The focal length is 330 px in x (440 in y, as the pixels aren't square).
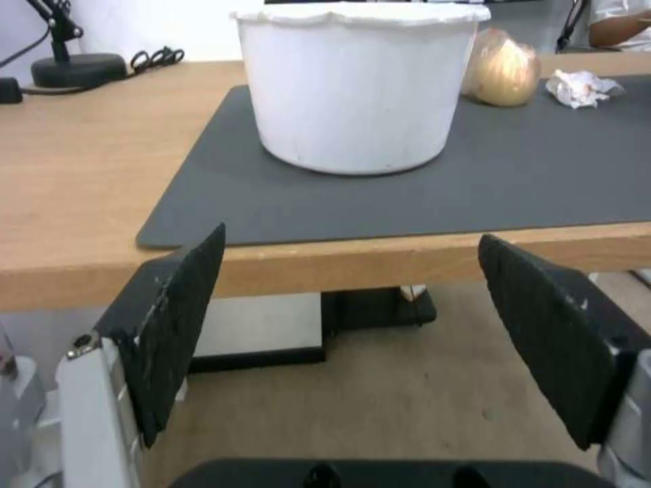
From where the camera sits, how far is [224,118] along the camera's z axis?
0.410m

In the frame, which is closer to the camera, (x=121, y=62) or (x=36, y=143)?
(x=36, y=143)

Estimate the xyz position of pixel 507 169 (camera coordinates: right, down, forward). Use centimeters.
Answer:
(16.2, -5.0, 29.1)

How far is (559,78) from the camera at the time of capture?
1.549 ft

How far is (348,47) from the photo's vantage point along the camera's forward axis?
0.730 ft

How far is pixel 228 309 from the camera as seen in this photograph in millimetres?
1066

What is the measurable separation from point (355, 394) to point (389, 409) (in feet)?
0.362

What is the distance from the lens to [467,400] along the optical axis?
1.035 metres

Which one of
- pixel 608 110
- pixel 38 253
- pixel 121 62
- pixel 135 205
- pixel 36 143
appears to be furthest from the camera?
pixel 121 62

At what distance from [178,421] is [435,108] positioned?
1046 millimetres

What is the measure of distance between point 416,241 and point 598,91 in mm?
432

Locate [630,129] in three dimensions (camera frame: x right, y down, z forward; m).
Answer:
(0.343, -0.096, 0.368)

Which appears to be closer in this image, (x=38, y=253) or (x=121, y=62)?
(x=38, y=253)

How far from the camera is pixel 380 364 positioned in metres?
1.132

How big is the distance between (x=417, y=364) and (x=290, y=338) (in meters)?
0.440

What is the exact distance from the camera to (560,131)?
1.189ft

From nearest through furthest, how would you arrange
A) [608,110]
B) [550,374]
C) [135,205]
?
[550,374]
[135,205]
[608,110]

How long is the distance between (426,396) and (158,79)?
97.0cm

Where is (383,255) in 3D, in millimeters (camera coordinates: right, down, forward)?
(38, 6, 213)

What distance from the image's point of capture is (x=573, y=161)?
30.3cm

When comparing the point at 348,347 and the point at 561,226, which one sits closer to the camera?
the point at 561,226

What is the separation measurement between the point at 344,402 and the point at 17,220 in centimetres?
92.8

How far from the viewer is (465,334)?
123.1 cm
